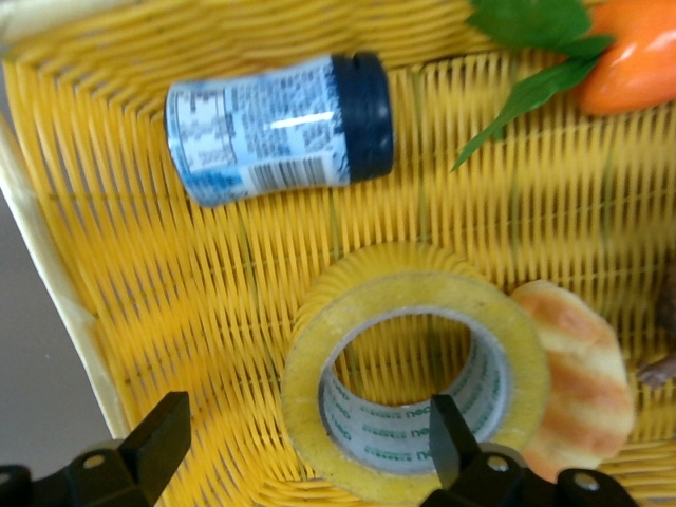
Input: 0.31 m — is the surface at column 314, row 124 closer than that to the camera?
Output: Yes
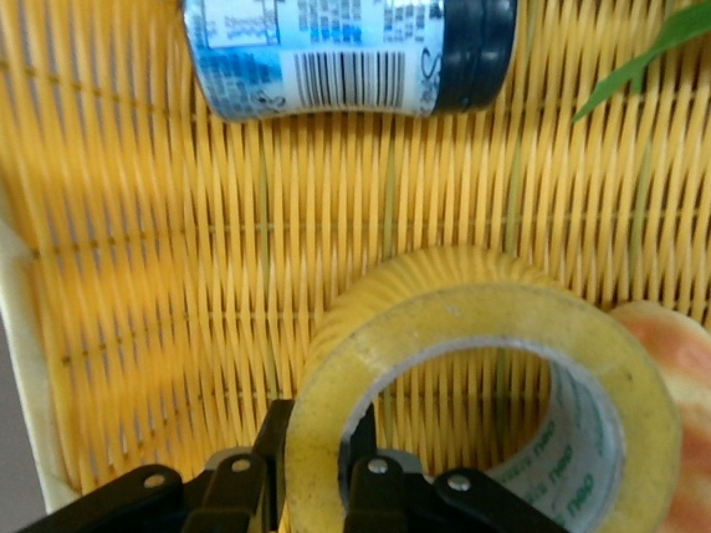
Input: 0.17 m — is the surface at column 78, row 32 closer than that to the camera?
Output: Yes
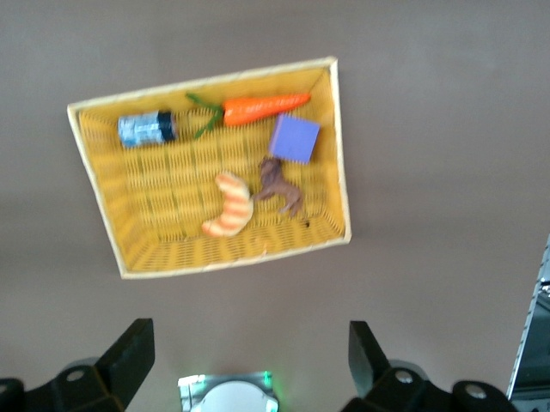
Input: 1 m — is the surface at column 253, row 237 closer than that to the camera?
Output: Yes
